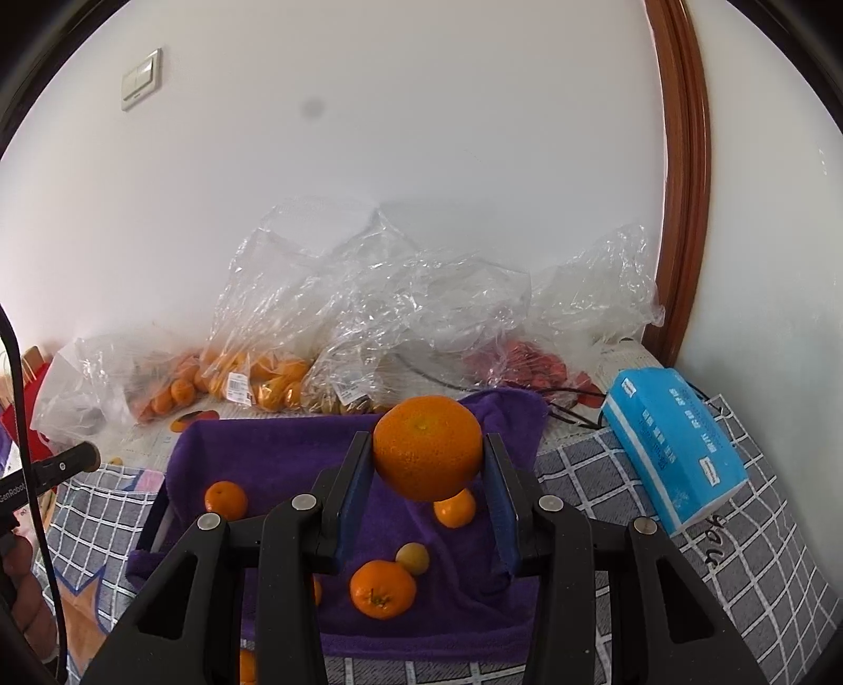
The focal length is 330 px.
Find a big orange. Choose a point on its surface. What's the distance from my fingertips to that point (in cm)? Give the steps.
Where the fingertips would meet: pixel (430, 448), depth ≈ 12.9 cm
Big orange: pixel (428, 441), depth ≈ 10.2 cm
Forward = object depth - fingertip depth = 10.2 - 12.9 = -2.7 cm
Right of the fingertips ≈ -0.1 cm
Down from the fingertips ≈ -1.0 cm
Distance = √(forward² + right² + down²) = √((-2.7)² + (-0.1)² + (-1.0)²) = 2.9 cm
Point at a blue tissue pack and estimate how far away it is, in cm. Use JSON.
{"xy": [689, 467], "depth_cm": 17.6}
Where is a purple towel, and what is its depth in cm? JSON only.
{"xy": [469, 612], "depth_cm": 16.8}
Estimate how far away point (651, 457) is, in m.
0.216
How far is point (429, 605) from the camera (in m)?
0.177
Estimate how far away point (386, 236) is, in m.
0.359
